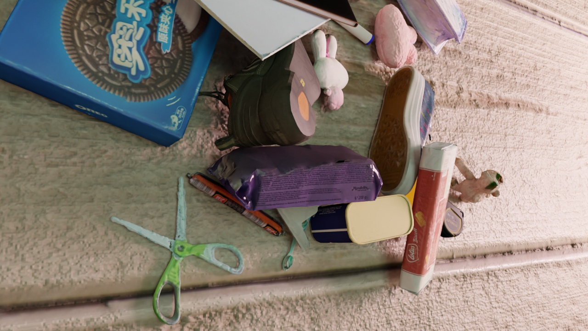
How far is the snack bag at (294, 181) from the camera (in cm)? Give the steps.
Opposite edges: (209, 174), (373, 161)
Actual span: about 20.5 cm
Span in pixels = sqrt((373 - 209)^2 + (174 - 161)^2) = 165 px
Focal length: about 420 px
Depth = focal length * actual span / span in pixels = 420 * 20.5 / 165 = 52.2 cm
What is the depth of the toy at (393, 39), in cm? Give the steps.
Opposite edges: (392, 4), (392, 68)
Actual span: about 11.1 cm
Span in pixels = 68 - 4 = 64 px
Depth = focal length * actual span / span in pixels = 420 * 11.1 / 64 = 72.8 cm
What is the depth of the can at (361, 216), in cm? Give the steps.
Opposite edges: (310, 231), (412, 213)
Actual span: about 14.5 cm
Span in pixels = sqrt((412 - 310)^2 + (231 - 213)^2) = 104 px
Depth = focal length * actual span / span in pixels = 420 * 14.5 / 104 = 58.6 cm
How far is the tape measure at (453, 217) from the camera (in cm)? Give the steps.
Opposite edges: (450, 201), (443, 237)
Actual span: about 6.3 cm
Span in pixels = sqrt((450 - 443)^2 + (237 - 201)^2) = 37 px
Depth = focal length * actual span / span in pixels = 420 * 6.3 / 37 = 71.5 cm
